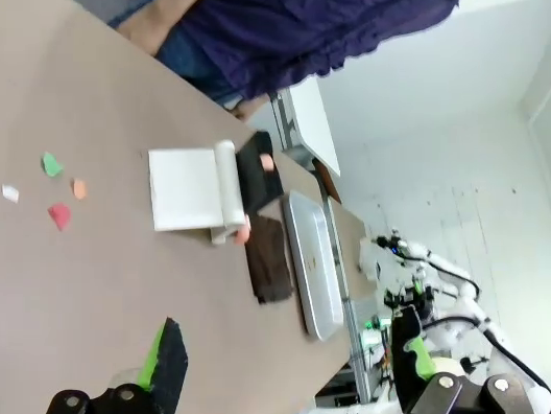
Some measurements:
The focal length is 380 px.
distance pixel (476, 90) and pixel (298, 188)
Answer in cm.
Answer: 273.1 cm.
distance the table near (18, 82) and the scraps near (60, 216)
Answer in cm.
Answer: 13.6 cm.
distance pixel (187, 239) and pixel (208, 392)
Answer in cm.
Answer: 20.3 cm.
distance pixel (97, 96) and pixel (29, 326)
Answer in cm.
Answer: 26.4 cm.
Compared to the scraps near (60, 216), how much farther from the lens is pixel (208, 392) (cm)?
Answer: 13.2 cm.
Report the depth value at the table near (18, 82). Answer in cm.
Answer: 28.4 cm.
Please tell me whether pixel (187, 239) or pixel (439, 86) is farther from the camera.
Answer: Pixel (439, 86).
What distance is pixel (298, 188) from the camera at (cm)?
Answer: 104.8 cm.
